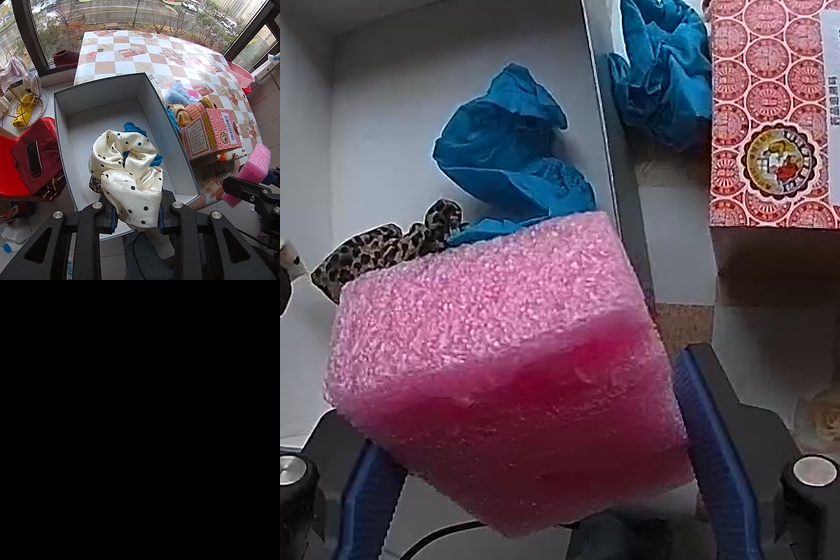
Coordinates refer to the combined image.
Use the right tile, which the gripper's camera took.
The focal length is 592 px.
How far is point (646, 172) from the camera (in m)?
0.33
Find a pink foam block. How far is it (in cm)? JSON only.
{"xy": [507, 364], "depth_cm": 7.7}
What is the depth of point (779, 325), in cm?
28.7
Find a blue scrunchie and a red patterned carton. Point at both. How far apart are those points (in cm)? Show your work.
Blue scrunchie: at (507, 154), depth ~ 32.5 cm
Red patterned carton: at (832, 116), depth ~ 15.7 cm
Gap in the image plane ~ 10.6 cm
Depth gap = 32.5 - 15.7 = 16.8 cm
Straight-line distance = sqrt(gap in the image plane**2 + depth gap**2) = sqrt(10.6**2 + 16.8**2) = 19.9 cm
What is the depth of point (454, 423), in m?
0.08
